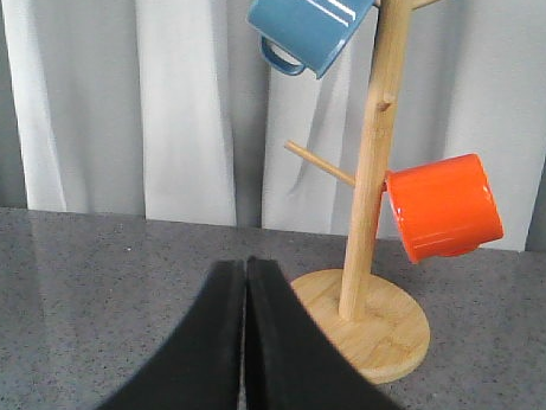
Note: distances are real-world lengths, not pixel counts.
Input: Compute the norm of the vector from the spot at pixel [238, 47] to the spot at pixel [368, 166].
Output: roughly 215 millimeters
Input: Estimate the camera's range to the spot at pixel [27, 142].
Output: Depth: 618 millimeters.
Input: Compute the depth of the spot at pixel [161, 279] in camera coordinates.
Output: Somewhere near 560 millimeters.
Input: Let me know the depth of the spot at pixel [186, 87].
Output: That's 574 millimeters.
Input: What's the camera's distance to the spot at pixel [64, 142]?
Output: Looks like 620 millimeters.
